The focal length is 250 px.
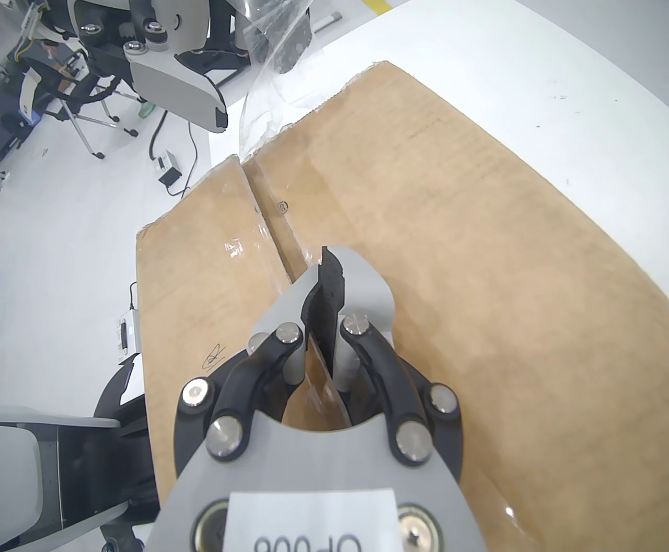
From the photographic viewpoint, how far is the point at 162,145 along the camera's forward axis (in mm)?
1767

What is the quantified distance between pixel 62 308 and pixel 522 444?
88.72 inches

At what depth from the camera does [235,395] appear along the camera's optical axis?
63 millimetres

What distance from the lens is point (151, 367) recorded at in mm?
150

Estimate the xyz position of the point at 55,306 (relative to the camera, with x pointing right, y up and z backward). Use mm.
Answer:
(-1762, -268, -1552)

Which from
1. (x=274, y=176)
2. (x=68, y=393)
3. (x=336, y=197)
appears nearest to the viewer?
(x=336, y=197)

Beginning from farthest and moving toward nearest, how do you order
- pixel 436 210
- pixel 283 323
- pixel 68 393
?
pixel 68 393 > pixel 436 210 > pixel 283 323

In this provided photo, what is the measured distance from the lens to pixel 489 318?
0.321 ft

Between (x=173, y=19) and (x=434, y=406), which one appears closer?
(x=434, y=406)

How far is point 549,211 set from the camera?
0.098 metres

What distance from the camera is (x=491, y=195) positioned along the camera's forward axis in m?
0.111

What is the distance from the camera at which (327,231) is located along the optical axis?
14.2cm

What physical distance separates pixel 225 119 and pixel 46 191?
344.9 cm

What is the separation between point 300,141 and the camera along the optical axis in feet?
0.567

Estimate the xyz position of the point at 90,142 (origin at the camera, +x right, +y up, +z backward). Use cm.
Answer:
(-217.4, 114.3, -221.3)

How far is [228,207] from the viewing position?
16.4 centimetres

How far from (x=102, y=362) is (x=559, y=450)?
1739 millimetres

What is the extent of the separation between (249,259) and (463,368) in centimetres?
11.7

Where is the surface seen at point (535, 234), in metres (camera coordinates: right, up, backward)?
(0.088, 0.013, -0.098)

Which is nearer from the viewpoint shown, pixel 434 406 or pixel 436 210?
pixel 434 406

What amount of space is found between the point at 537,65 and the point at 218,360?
505mm

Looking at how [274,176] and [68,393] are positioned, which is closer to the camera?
[274,176]
